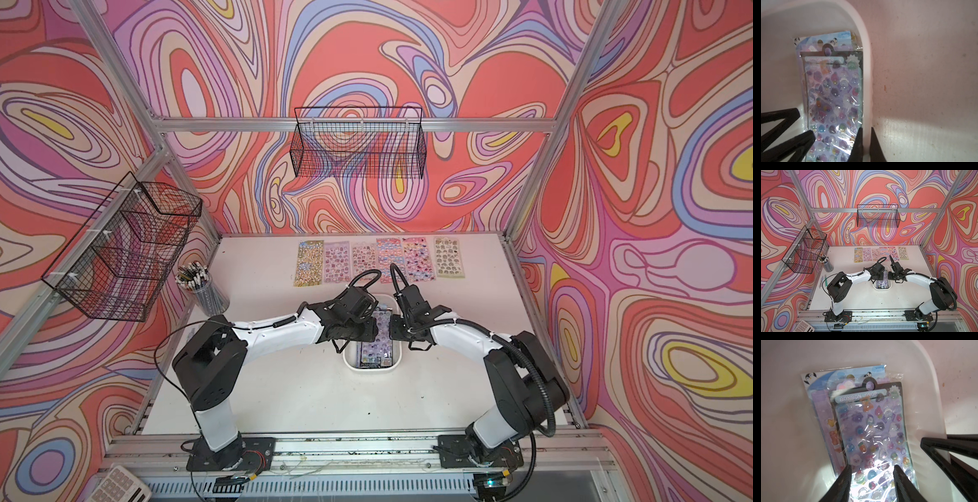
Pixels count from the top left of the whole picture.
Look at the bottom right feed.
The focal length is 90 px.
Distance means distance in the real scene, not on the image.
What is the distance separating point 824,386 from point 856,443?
7.5cm

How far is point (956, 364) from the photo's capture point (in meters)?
0.196

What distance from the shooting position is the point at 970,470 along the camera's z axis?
94 millimetres

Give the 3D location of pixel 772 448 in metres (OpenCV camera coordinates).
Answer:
(-0.110, 0.029, 0.107)

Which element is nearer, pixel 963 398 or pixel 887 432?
pixel 887 432

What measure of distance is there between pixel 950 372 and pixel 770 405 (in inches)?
12.15

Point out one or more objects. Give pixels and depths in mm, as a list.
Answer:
- Bonbon Drop stickers (872, 431): 123 mm

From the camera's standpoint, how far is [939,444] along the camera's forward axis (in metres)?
0.099

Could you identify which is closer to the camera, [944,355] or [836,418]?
[836,418]

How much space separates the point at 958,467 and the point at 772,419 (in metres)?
0.211

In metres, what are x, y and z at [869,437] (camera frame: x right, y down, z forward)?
(0.001, 0.021, 0.123)

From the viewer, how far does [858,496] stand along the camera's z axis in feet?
0.414

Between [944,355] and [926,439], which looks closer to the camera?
[926,439]

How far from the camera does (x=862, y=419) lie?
0.115m

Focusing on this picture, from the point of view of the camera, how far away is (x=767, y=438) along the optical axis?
0.105 m

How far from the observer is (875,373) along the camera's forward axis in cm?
11.4

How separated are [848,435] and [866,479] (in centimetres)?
6.4

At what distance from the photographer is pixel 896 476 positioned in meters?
0.085
